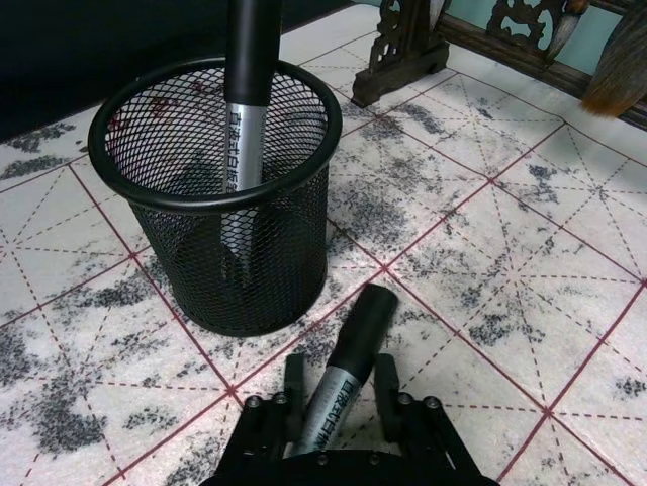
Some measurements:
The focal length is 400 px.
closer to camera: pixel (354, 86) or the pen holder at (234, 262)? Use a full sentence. Between pixel (354, 86) and the pen holder at (234, 262), the one that comes first in depth is the pen holder at (234, 262).
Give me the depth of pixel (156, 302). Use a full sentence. The estimated depth of pixel (156, 302) from the camera is 20.2 centimetres.
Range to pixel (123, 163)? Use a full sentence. In this image, the depth of pixel (123, 163) is roughly 15.4 centimetres.
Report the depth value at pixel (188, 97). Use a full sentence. Seen from the camera, pixel (188, 97) lies at a depth of 19.2 centimetres.
